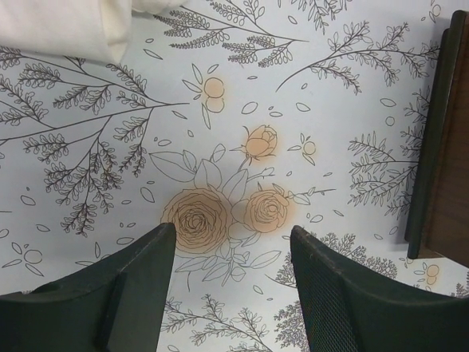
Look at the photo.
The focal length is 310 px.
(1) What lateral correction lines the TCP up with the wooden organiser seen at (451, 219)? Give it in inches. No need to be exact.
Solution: The lateral offset of the wooden organiser seen at (451, 219) from the gripper fingertips is 5 inches right.
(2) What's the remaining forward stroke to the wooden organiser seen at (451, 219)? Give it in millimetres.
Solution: The forward offset of the wooden organiser seen at (451, 219) from the gripper's fingertips along the gripper's pointing direction is 24 millimetres.
